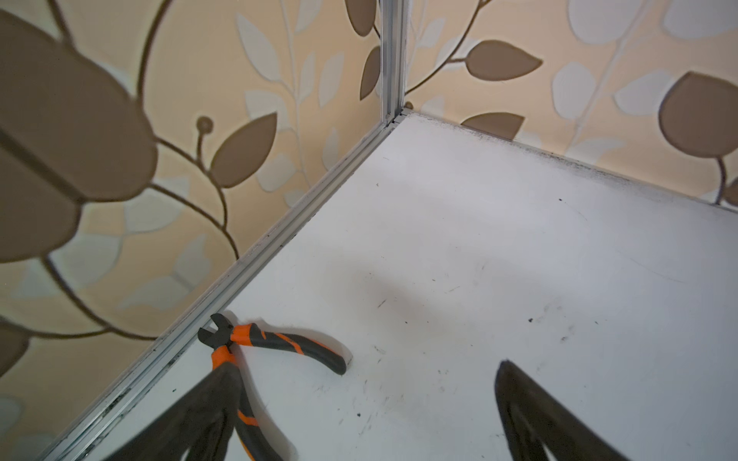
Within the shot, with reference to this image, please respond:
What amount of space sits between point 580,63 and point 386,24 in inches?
11.76

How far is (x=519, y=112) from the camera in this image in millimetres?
431

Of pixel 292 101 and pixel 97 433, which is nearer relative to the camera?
pixel 97 433

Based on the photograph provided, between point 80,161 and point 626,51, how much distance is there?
0.579m

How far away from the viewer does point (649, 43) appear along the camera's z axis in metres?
0.307

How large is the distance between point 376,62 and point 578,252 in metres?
0.424

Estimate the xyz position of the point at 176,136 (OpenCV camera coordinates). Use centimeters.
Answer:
(-18.5, -8.4, 24.7)

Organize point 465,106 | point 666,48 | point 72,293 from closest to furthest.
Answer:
point 72,293
point 666,48
point 465,106

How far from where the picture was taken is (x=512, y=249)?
316 millimetres

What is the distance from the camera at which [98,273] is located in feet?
0.782

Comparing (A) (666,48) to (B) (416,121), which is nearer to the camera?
(A) (666,48)

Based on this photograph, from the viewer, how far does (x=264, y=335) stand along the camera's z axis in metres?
0.252

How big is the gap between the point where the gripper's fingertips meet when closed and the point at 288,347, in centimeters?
17.8

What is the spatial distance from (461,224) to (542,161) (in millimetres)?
186

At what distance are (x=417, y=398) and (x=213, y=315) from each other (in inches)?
8.66

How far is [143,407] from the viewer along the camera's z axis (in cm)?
23.8

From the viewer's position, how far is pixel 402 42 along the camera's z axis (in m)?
0.462

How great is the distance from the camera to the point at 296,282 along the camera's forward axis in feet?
0.994

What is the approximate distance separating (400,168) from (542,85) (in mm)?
241

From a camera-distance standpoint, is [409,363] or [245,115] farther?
[245,115]

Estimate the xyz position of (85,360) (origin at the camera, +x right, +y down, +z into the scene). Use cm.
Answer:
(-28.1, 12.1, 25.5)

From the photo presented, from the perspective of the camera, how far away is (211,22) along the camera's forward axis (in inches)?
9.28

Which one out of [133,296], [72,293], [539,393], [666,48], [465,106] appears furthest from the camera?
[465,106]

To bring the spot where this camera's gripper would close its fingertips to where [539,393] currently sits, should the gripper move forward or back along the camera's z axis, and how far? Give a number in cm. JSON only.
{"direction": "back", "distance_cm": 1.9}

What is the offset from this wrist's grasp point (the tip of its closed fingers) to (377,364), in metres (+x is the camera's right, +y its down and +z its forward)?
(0.010, 0.071, 0.155)

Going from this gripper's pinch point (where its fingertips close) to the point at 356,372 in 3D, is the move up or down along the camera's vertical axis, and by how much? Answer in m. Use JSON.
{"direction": "down", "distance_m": 0.077}

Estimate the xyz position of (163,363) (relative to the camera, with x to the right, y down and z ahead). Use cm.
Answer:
(-20.7, 12.7, 26.1)
